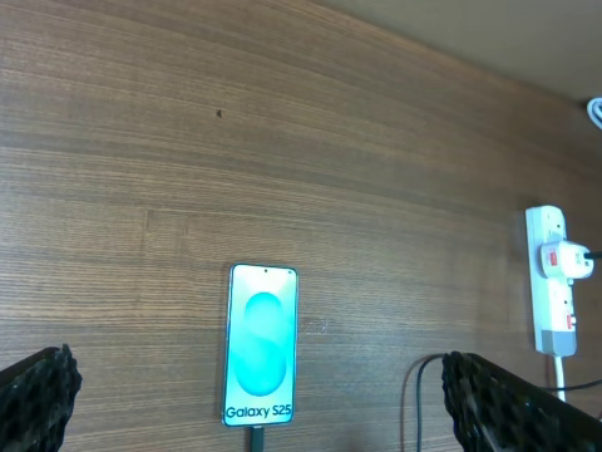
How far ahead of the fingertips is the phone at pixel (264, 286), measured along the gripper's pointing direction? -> About 25 cm, forward only.
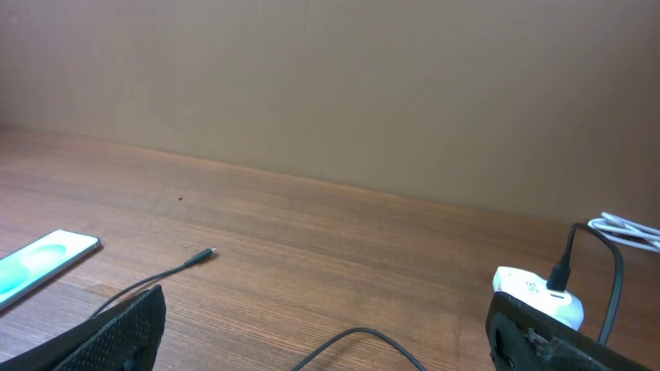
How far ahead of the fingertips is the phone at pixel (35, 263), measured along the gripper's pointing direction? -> About 23 cm, forward only.
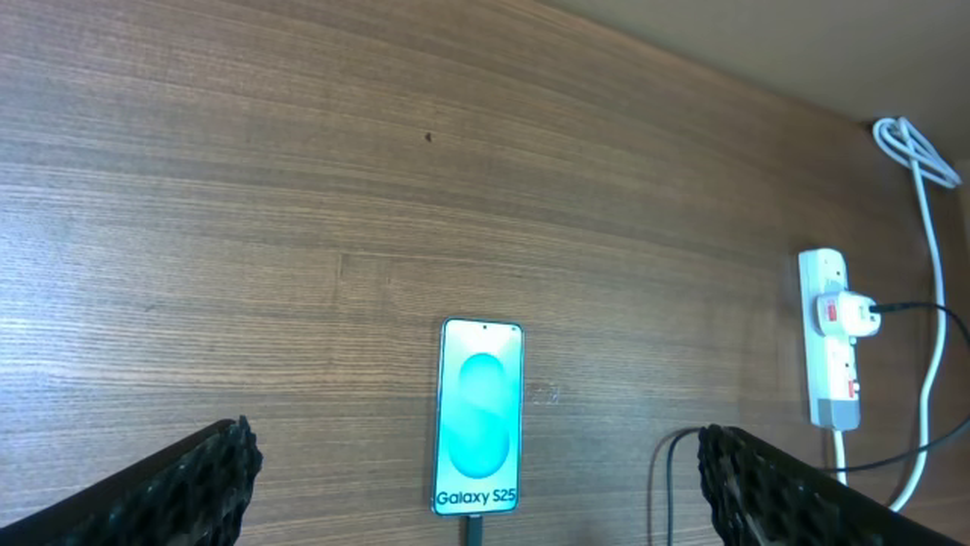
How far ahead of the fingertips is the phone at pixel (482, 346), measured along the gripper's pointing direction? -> About 25 cm, forward only.
